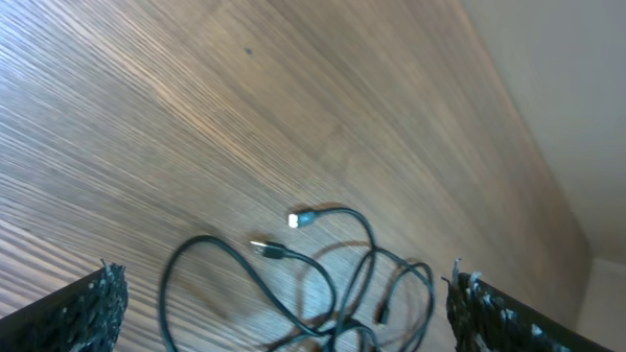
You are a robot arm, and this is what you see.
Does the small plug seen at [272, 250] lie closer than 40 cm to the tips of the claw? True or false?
true

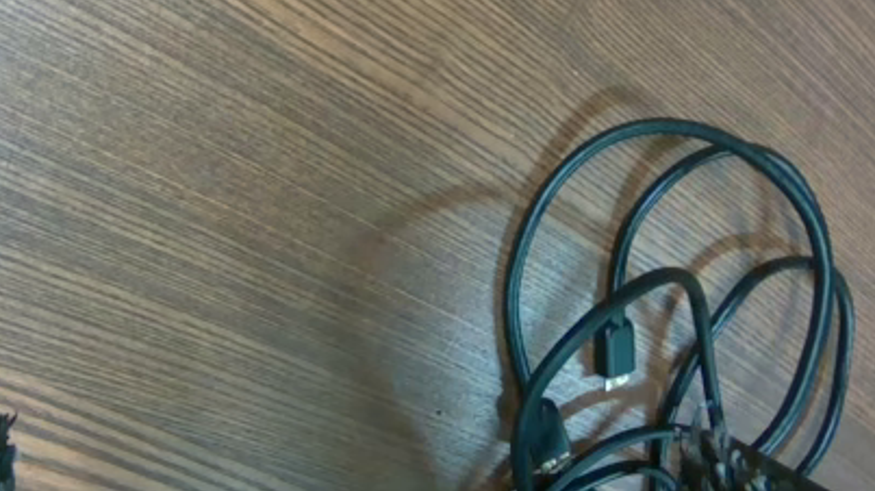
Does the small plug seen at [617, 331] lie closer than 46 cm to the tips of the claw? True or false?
true

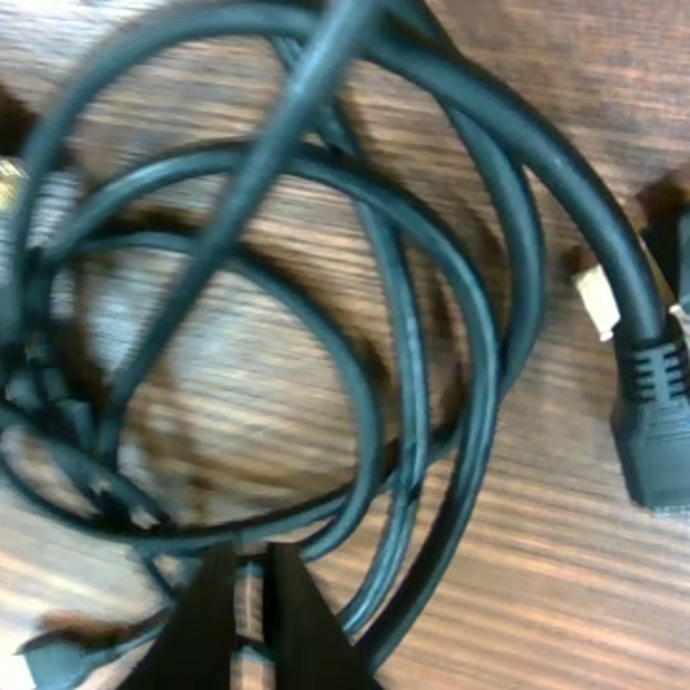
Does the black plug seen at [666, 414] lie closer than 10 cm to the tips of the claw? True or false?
true

